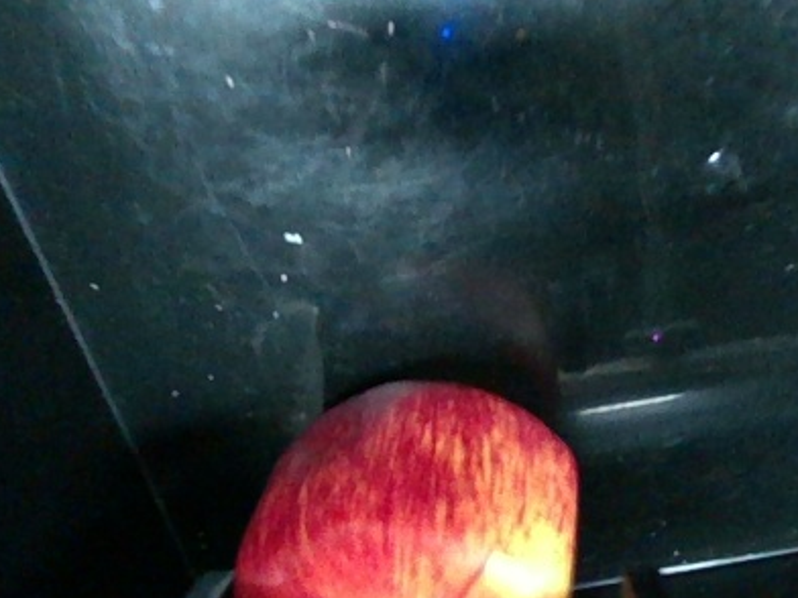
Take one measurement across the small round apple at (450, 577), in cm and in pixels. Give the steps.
Actual span ≈ 6.2 cm
Edges: (237, 561), (570, 587)
Apparent span = √((570 − 237)² + (587 − 561)²) = 334 px
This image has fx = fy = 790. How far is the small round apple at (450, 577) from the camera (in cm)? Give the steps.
Depth = focal length × actual span ÷ apparent span = 790 × 6.2 ÷ 334 = 14.7 cm
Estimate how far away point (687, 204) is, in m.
0.171
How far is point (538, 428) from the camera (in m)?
0.169
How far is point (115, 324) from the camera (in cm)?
18.2
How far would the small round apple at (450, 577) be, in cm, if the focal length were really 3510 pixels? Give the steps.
Depth = focal length × actual span ÷ apparent span = 3510 × 6.2 ÷ 334 = 65.2 cm
